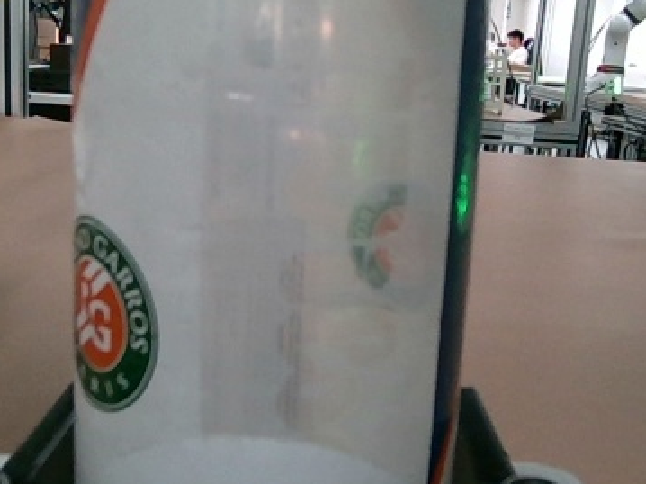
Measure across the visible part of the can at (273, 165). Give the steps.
Physical size ~ 6.0 cm
Endpoints: (76, 165), (474, 165)
Apparent size = 474 - 76 = 398 px
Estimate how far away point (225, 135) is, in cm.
9.3
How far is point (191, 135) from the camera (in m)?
0.09
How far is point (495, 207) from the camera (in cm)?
75.5
